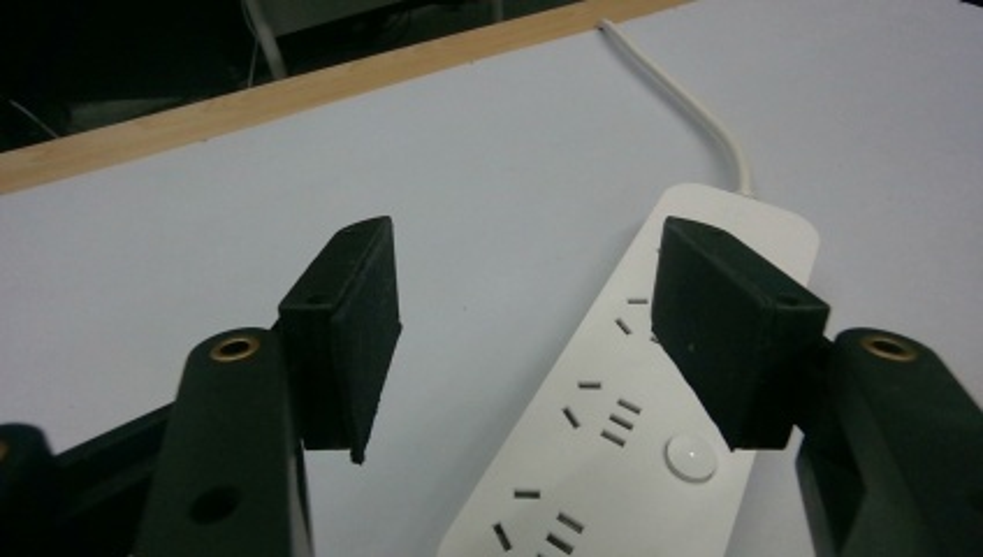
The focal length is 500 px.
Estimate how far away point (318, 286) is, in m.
0.081
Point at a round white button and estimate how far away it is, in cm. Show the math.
Position in the image: (692, 458)
Edge pixels: (666, 458), (715, 458)
Apparent size = 715 − 666 = 49 px
Real size ≈ 1.5 cm
Depth = focal length × real size ÷ apparent size = 500 × 1.5 ÷ 49 = 15.3 cm
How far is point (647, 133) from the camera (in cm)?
31.8
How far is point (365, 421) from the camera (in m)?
0.085
